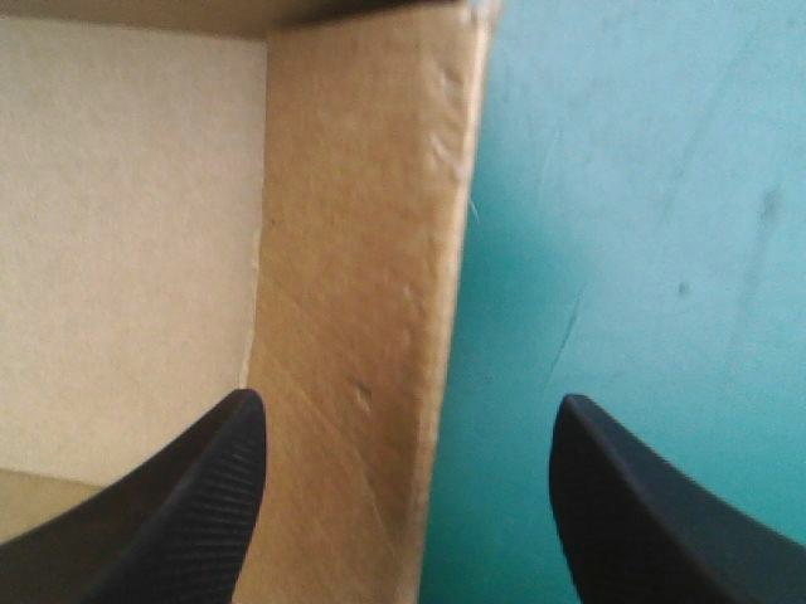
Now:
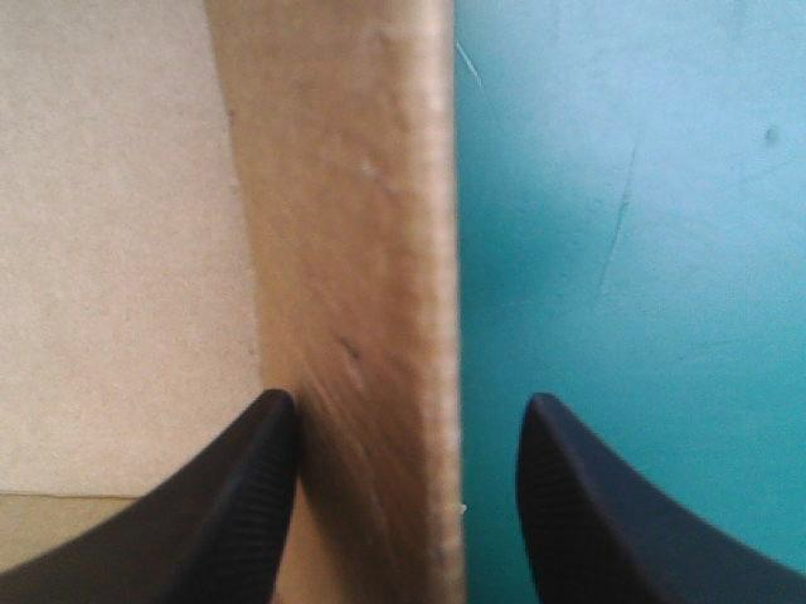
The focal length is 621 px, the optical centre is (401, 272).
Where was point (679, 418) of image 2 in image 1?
hidden
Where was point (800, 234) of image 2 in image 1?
[697, 362]
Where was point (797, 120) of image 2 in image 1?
[701, 281]
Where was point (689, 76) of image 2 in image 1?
[627, 239]
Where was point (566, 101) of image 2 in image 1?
[539, 242]
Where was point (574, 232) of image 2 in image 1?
[535, 335]
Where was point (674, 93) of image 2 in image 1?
[616, 249]
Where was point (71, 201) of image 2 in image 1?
[166, 256]
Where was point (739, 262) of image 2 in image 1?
[652, 375]
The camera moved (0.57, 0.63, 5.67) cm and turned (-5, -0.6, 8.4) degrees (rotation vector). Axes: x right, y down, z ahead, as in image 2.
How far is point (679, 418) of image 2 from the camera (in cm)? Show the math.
Match in image 1: hidden, so can't triangulate
Depth ≈ 17.3 cm
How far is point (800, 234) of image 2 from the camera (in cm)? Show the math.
Match in image 1: (697, 362)
Lens distortion: small
With the camera's turn undone = (697, 362) rotated by (5, 0.6, -8.4) degrees = (709, 263)
Shift in x = 709 − 800 = -91 px
Pixels from centre = 709 − 401 = 308 px
Depth = (focal length × move right − pixels from centre × move ahead) / shift = (621 × 0.57 − 308 × 5.67) / (-91) = (353.97 − 1746.36) / (-91) = -1392.39 / (-91) = 15.3 cm
